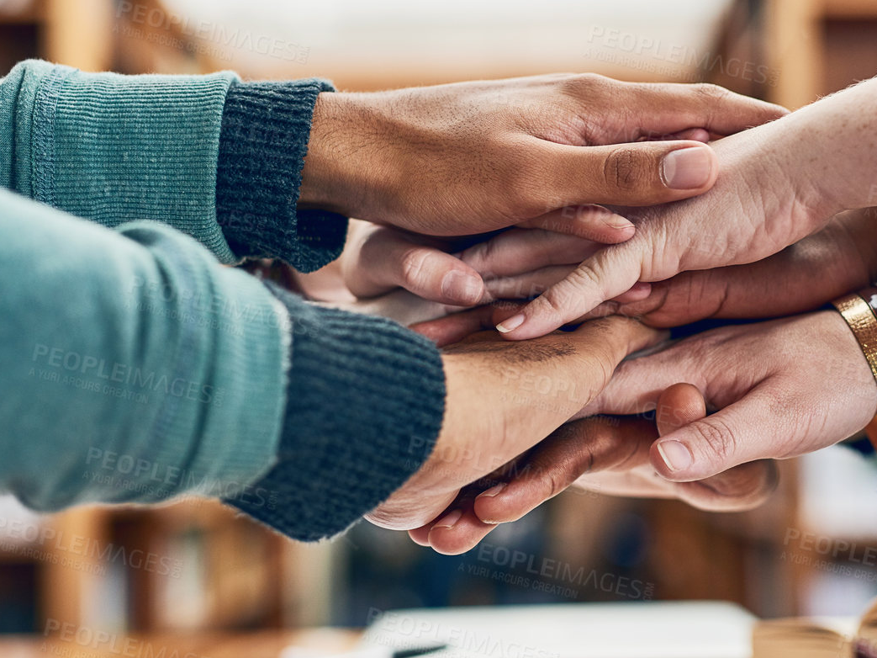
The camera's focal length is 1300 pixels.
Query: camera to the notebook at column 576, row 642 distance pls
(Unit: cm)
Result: Judging by eye, the notebook at column 576, row 642 is 76.2 cm from the camera.
